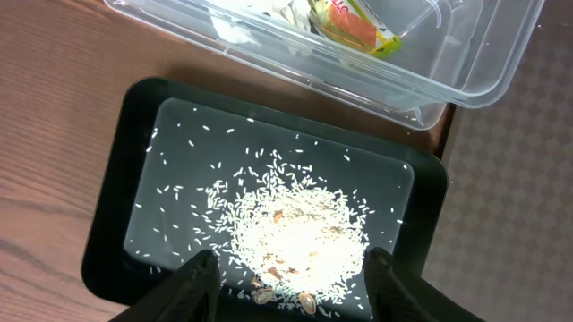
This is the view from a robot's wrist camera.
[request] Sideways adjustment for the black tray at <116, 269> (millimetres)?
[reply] Close to 157 mm to the left.
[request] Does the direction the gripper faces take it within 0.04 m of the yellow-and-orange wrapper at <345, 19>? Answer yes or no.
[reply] No
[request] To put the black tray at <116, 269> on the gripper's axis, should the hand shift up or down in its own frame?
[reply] Move the gripper down.
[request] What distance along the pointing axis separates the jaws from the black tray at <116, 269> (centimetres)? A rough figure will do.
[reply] 12 cm along the approach axis.
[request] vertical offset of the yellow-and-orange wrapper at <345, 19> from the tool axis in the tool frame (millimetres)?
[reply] Shift 73 mm up.
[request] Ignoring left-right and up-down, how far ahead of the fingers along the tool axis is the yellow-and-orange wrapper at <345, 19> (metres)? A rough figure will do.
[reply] Approx. 0.21 m.
